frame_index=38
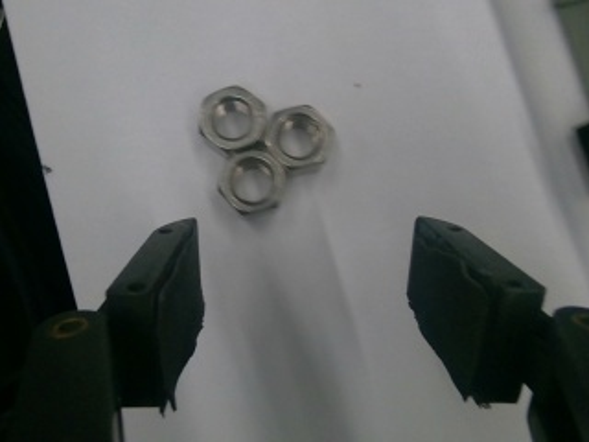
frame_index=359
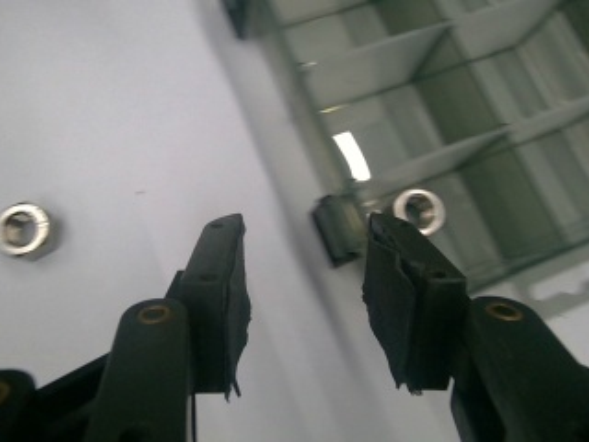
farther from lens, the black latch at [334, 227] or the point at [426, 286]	The black latch at [334, 227]
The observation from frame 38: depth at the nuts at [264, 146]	13.6 centimeters
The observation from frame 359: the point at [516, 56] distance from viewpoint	20.9 centimeters
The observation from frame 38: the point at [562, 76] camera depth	15.0 centimeters
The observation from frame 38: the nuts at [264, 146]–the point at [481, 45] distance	8.8 centimeters
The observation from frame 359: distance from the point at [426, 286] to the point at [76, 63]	18.9 centimeters
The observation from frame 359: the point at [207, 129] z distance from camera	18.3 centimeters
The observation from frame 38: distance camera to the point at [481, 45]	14.9 centimeters
